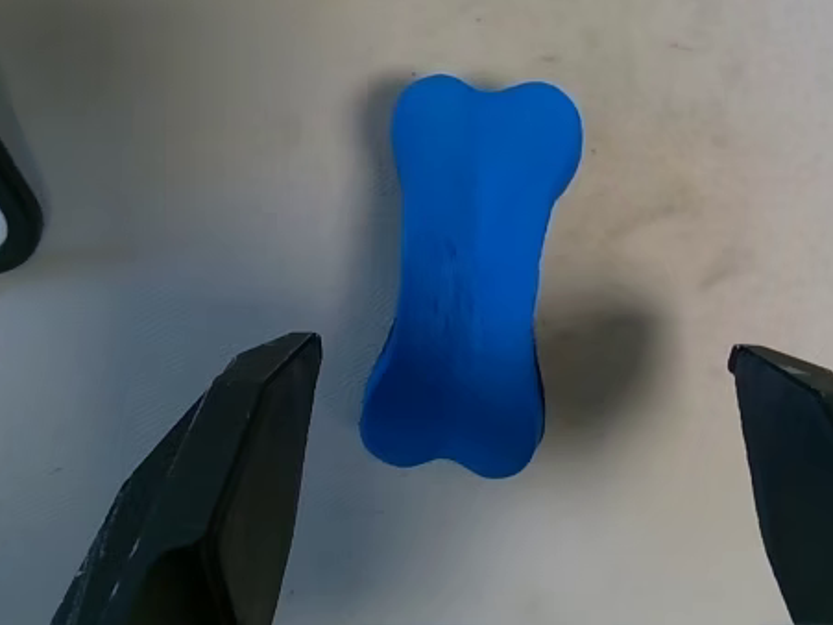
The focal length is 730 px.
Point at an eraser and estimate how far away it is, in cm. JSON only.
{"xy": [471, 269], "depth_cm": 12.8}
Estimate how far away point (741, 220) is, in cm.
14.2
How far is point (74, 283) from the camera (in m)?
0.142
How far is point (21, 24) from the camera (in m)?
0.138
